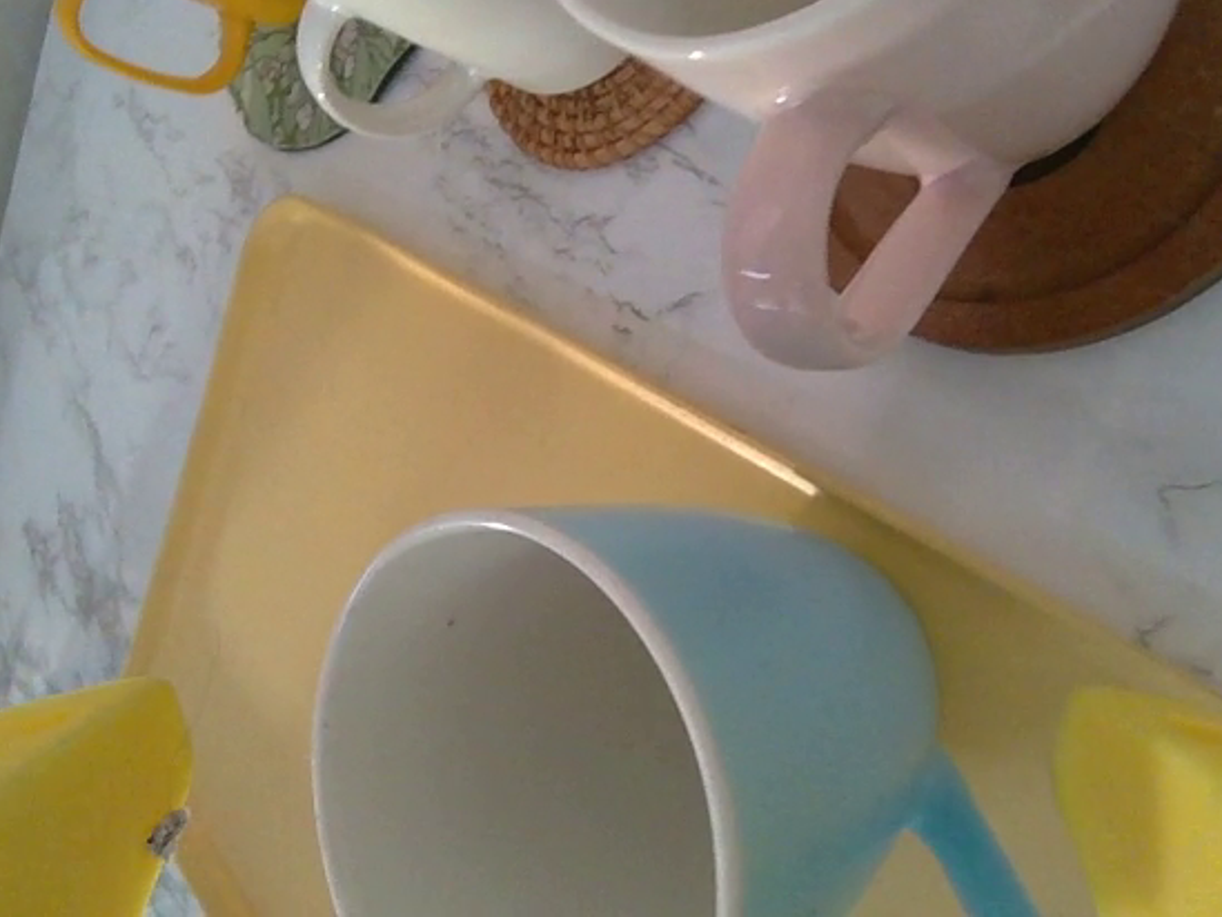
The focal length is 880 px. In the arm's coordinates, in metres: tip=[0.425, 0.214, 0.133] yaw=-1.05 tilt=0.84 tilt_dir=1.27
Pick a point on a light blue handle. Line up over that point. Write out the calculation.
Light blue handle: pixel (982, 878)
Going straight down, the gripper lands at: (717, 699)
Gap right in the image ≈ 0.013 m
Gap up in the image ≈ -0.036 m
Image right, in the arm's axes = (cos(yaw), sin(yaw)) = (cos(-1.05), sin(-1.05)) = (0.498, -0.867)
Image up, in the arm's axes = (-sin(yaw), cos(yaw)) = (0.867, 0.498)
Move = gap right * image right + gap up * image up = 0.013 * (0.498, -0.867) + (-0.036) * (0.867, 0.498) = (-0.025, -0.029) m
Target = tip + move = (0.425, 0.214) + (-0.025, -0.029) = (0.400, 0.185) m
Length of the move = sqrt((-0.025)^2 + (-0.029)^2) = 0.038 m
Already lined up (within 0.02 m)? 0.038 >= 0.02, so no
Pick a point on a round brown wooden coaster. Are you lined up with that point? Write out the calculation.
Round brown wooden coaster: pixel (1156, 203)
Going straight down, the gripper lands at: (717, 699)
Gap right in the image ≈ 0.044 m
Gap up in the image ≈ 0.080 m
Image right, in the arm's axes = (cos(yaw), sin(yaw)) = (cos(-1.05), sin(-1.05)) = (0.498, -0.867)
Image up, in the arm's axes = (-sin(yaw), cos(yaw)) = (0.867, 0.498)
Move = gap right * image right + gap up * image up = 0.044 * (0.498, -0.867) + 0.080 * (0.867, 0.498) = (0.091, 0.002) m
Target = tip + move = (0.425, 0.214) + (0.091, 0.002) = (0.516, 0.216) m
Length of the move = sqrt(0.091^2 + 0.002^2) = 0.091 m
Lined up (within 0.02 m)? 0.091 >= 0.02, so no
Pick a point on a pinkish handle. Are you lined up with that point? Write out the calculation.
Pinkish handle: pixel (804, 326)
Going straight down, the gripper lands at: (717, 699)
Gap right in the image ≈ 0.011 m
Gap up in the image ≈ 0.047 m
Image right, in the arm's axes = (cos(yaw), sin(yaw)) = (cos(-1.05), sin(-1.05)) = (0.498, -0.867)
Image up, in the arm's axes = (-sin(yaw), cos(yaw)) = (0.867, 0.498)
Move = gap right * image right + gap up * image up = 0.011 * (0.498, -0.867) + 0.047 * (0.867, 0.498) = (0.046, 0.014) m
Target = tip + move = (0.425, 0.214) + (0.046, 0.014) = (0.471, 0.228) m
Length of the move = sqrt(0.046^2 + 0.014^2) = 0.048 m
Lined up (within 0.02 m)? 0.048 >= 0.02, so no
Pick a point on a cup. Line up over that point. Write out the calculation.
Cup: pixel (593, 711)
Going straight down, the gripper lands at: (717, 699)
Gap right in the image ≈ -0.061 m
Gap up in the image ≈ -0.017 m
Image right, in the arm's axes = (cos(yaw), sin(yaw)) = (cos(-1.05), sin(-1.05)) = (0.498, -0.867)
Image up, in the arm's axes = (-sin(yaw), cos(yaw)) = (0.867, 0.498)
Move = gap right * image right + gap up * image up = -0.061 * (0.498, -0.867) + (-0.017) * (0.867, 0.498) = (-0.045, 0.044) m
Target = tip + move = (0.425, 0.214) + (-0.045, 0.044) = (0.380, 0.258) m
Length of the move = sqrt((-0.045)^2 + 0.044^2) = 0.063 m
Already lined up (within 0.02 m)? 0.063 >= 0.02, so no
